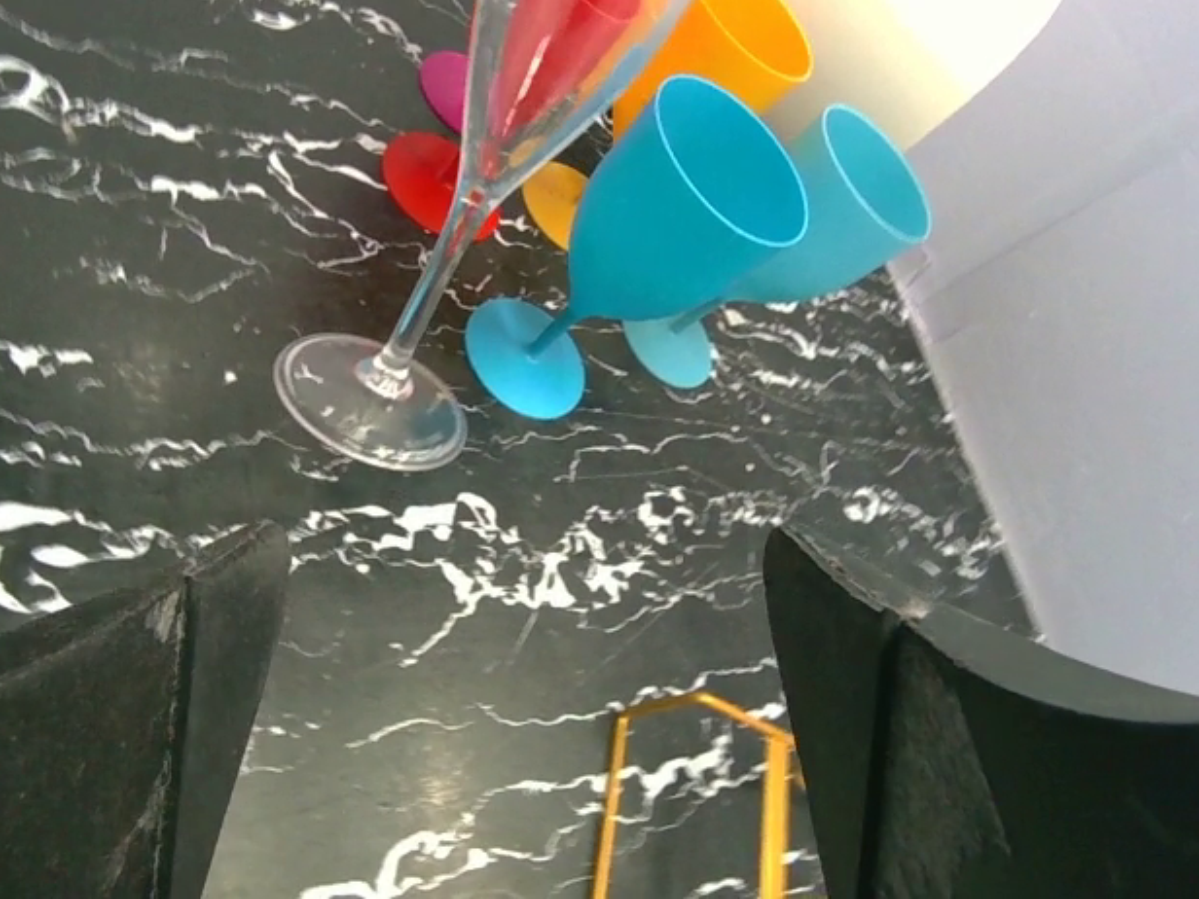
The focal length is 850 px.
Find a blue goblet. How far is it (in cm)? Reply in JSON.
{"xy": [695, 197], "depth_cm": 31.5}
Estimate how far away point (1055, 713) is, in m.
0.064
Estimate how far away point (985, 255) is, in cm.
73.3
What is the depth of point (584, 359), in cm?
48.9
